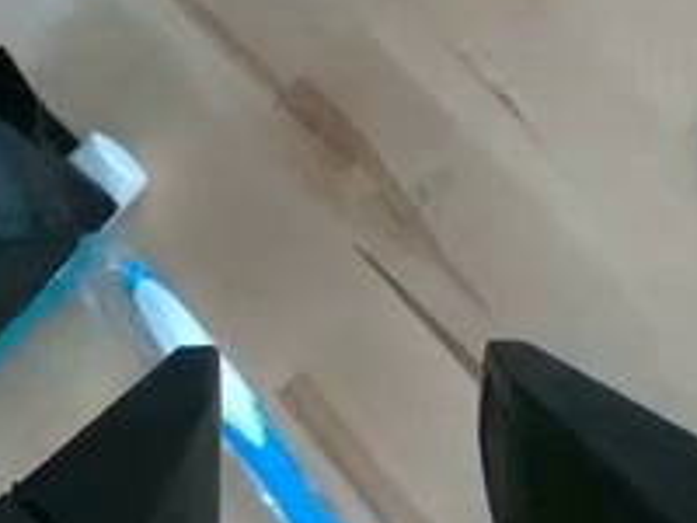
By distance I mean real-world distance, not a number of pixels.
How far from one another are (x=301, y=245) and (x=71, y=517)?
0.248 meters

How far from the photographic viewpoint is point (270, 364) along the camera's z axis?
31.6 centimetres

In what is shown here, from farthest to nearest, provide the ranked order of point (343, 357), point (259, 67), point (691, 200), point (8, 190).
point (259, 67), point (343, 357), point (691, 200), point (8, 190)

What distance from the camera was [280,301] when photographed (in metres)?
0.318

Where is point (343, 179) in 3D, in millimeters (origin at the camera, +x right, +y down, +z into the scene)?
(-2, -23, 317)

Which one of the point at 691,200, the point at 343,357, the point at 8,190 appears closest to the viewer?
the point at 8,190

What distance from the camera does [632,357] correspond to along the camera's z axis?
28.3 centimetres

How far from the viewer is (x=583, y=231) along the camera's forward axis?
291mm

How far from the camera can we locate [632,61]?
0.294m

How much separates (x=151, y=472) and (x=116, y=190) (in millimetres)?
266

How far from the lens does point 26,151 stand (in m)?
0.222

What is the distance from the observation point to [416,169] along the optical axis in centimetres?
31.0

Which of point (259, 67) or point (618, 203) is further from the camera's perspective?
point (259, 67)

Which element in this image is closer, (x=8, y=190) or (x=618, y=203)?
(x=8, y=190)

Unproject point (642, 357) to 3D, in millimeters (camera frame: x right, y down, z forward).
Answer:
(70, 23, 282)

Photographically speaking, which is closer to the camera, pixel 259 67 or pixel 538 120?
pixel 538 120

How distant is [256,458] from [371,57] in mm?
116

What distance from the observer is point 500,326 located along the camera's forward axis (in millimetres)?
295

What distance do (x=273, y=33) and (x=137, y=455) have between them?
26.5 cm

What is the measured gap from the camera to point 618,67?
0.967 ft

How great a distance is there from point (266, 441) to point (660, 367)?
104mm

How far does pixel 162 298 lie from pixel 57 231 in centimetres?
11.3

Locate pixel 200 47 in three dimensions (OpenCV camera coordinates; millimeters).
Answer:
(-45, -65, 340)
